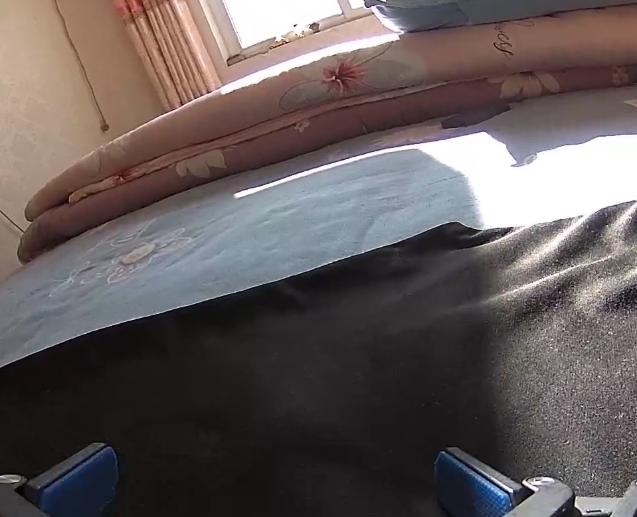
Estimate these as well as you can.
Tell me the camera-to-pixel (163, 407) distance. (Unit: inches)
The camera is 9.6 inches from pixel (163, 407).
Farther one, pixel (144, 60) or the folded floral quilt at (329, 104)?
Looks like pixel (144, 60).
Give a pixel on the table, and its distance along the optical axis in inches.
I can't spot any table.
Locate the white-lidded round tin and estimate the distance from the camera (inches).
I'd need a view that shows the white-lidded round tin, and this one doesn't.
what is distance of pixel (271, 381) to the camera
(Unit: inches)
Somewhere near 9.2 inches.
